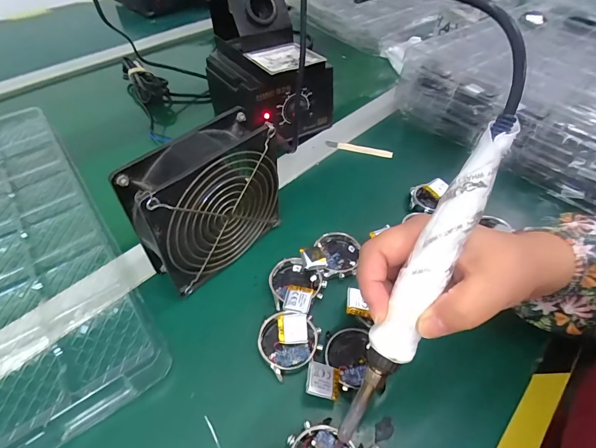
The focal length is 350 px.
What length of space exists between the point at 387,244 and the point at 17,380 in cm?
28.0

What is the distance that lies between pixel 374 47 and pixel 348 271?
51.9 cm

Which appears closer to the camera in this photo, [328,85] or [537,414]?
[537,414]

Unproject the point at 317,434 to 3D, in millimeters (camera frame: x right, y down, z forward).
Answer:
(13, 138, 232)

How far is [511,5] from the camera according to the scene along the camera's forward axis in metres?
0.64

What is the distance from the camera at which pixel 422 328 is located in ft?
0.61

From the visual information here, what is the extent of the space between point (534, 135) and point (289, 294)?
1.074 feet

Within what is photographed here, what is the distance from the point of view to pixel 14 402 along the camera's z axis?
0.800 ft

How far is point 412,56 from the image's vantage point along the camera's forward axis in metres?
0.46

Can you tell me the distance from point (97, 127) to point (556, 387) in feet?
2.13

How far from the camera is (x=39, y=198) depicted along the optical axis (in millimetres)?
381

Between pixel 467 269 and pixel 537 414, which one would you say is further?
pixel 537 414

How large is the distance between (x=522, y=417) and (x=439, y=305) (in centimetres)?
14.9

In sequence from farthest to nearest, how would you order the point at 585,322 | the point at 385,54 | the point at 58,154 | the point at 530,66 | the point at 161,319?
the point at 385,54 → the point at 530,66 → the point at 58,154 → the point at 161,319 → the point at 585,322

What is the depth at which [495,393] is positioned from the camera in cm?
26.1

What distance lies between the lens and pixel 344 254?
339 mm

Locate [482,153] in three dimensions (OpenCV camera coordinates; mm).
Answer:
(94, -36, 178)

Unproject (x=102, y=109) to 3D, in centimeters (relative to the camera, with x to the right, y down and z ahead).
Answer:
(-30.9, -18.2, 55.8)

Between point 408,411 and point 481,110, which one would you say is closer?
point 408,411

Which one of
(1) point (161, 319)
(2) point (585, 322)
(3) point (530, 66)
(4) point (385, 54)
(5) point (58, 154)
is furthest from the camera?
(4) point (385, 54)

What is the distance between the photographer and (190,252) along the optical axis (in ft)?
0.90

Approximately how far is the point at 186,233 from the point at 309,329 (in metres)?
0.12

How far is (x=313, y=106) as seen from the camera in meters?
0.45
